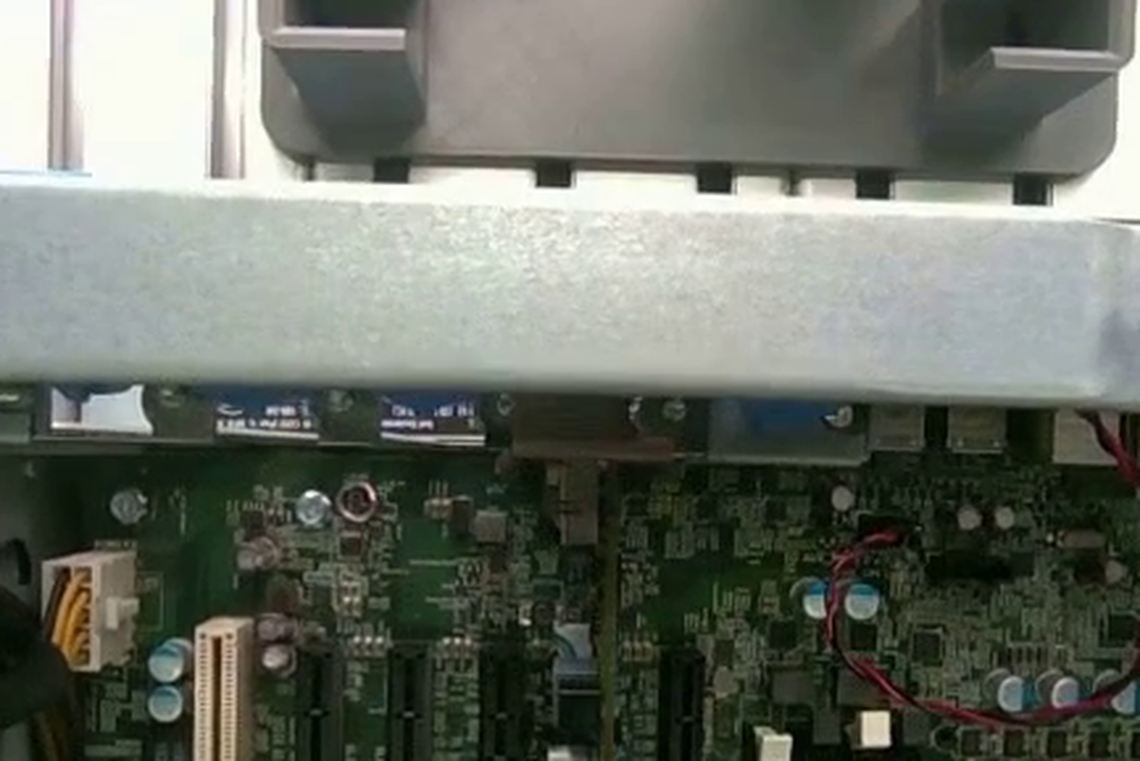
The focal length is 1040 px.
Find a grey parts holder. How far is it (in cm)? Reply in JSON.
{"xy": [749, 6], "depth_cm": 25.3}
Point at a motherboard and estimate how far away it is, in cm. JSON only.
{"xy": [480, 630], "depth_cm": 23.7}
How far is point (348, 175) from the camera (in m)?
0.257
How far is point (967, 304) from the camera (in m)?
0.086
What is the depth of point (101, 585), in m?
0.214
